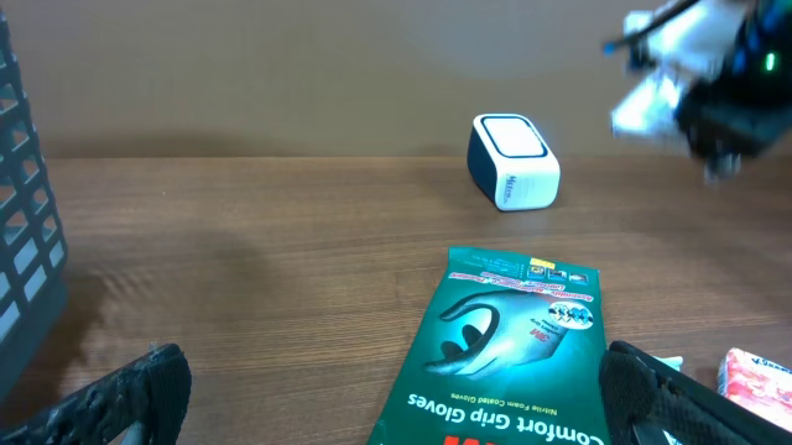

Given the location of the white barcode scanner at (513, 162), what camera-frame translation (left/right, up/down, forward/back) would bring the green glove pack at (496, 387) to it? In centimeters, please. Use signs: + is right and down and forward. [+7.4, -17.8, +22.3]
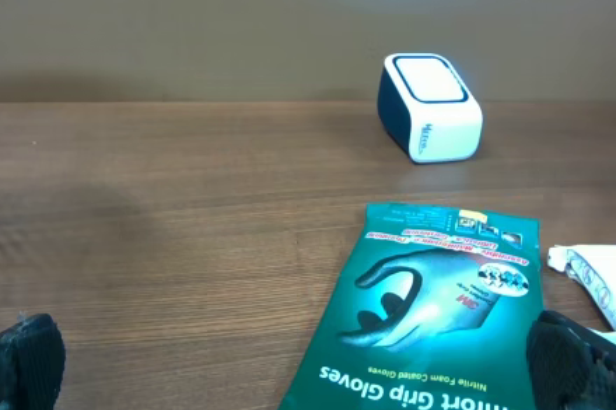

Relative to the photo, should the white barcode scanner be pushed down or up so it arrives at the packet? down
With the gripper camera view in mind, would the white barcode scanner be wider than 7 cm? yes
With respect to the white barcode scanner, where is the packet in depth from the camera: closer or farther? closer
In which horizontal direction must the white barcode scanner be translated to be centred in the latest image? left
